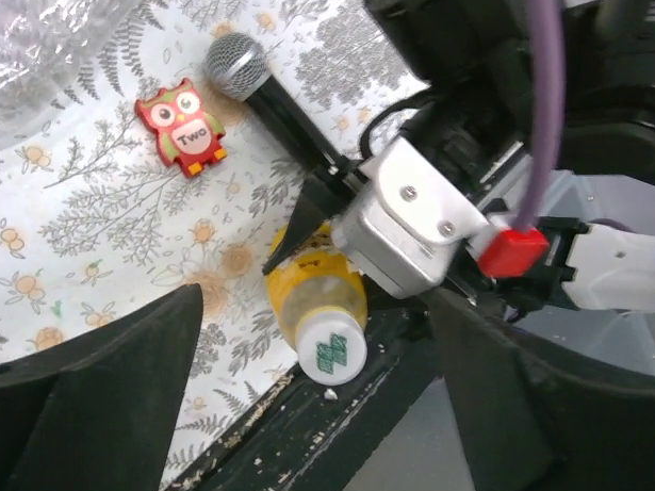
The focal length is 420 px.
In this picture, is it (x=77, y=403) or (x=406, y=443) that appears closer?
(x=77, y=403)

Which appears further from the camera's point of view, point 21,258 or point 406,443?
point 406,443

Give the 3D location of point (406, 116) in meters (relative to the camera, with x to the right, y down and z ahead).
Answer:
(0.088, -0.143, 0.466)

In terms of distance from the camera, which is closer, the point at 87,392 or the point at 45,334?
the point at 87,392

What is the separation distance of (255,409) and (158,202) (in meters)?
0.207

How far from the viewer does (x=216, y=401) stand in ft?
1.191

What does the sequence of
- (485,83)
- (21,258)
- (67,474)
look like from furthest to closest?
(21,258) → (485,83) → (67,474)

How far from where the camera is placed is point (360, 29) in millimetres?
435

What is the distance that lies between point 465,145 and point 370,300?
10.8 cm

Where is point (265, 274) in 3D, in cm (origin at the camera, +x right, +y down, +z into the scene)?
(-4.3, 2.0, 29.0)

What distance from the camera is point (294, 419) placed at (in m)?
0.405

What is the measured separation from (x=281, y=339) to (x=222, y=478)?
0.134m

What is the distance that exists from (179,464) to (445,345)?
0.309m

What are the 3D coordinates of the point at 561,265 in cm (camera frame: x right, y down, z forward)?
(20.8, 1.8, 37.2)

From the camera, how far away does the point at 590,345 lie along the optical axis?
64.9 cm

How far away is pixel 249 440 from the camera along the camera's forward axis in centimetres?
38.5

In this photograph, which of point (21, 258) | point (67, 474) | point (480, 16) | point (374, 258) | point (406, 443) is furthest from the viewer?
point (406, 443)

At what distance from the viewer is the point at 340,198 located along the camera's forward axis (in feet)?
0.722

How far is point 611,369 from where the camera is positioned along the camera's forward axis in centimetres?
7.9

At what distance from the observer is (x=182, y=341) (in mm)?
129

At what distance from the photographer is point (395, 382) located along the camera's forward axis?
1.509 feet

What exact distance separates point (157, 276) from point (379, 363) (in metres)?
0.248

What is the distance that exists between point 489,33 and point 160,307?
0.579 ft
